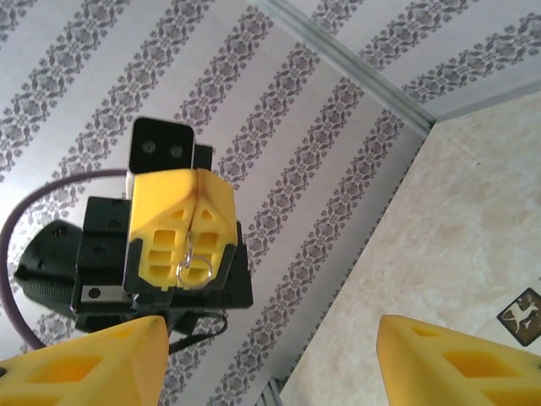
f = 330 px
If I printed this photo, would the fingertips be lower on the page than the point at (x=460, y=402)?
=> no
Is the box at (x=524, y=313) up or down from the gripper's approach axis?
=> down
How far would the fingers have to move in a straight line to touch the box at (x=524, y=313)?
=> around 288 millimeters
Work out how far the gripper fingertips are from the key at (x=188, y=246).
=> around 76 millimeters
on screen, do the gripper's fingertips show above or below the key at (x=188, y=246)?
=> below
